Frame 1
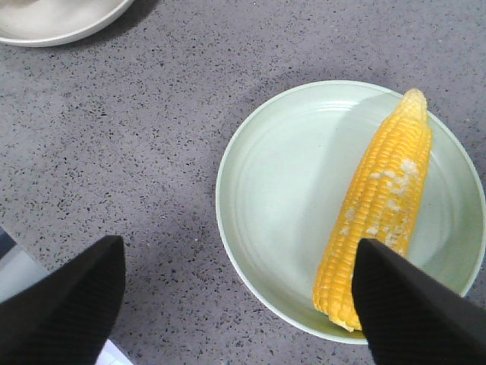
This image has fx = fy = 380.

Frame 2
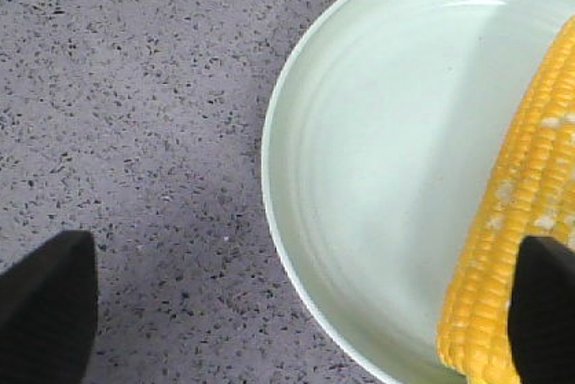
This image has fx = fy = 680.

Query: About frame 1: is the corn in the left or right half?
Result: right
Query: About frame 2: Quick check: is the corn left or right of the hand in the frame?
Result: right
